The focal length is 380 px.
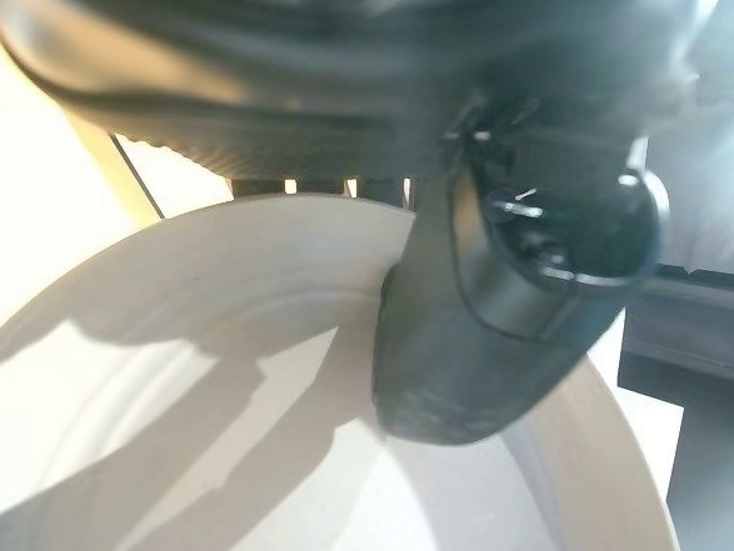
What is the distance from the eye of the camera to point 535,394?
0.07 meters

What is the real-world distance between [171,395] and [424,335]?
0.08 metres

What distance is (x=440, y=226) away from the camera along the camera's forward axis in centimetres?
6.5

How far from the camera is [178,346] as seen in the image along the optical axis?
11.7 centimetres

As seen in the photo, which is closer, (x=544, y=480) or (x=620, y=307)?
(x=620, y=307)

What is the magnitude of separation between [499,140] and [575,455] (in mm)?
124

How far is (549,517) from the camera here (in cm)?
13.3

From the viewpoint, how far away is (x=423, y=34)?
0.05 metres

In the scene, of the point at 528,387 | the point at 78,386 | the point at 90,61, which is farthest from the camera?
the point at 78,386

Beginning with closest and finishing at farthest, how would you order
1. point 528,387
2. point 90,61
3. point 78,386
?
point 90,61
point 528,387
point 78,386

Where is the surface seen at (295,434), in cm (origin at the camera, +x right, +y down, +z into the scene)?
(-2.3, 5.1, 12.1)

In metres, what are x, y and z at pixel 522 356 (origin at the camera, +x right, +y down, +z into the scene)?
(0.026, 0.014, 0.064)

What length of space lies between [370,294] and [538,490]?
0.310 ft

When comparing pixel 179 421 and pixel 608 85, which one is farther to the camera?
pixel 179 421

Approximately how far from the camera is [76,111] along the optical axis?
0.226 ft

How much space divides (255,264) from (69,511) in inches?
3.14

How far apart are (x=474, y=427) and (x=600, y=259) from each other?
51 millimetres

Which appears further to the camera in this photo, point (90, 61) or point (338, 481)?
point (338, 481)

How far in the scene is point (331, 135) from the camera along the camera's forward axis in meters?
0.07

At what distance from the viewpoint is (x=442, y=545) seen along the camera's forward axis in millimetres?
116

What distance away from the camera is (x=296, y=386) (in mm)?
124

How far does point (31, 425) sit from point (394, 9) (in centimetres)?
12.1

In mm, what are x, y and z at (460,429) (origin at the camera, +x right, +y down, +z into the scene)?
(22, 36, 88)
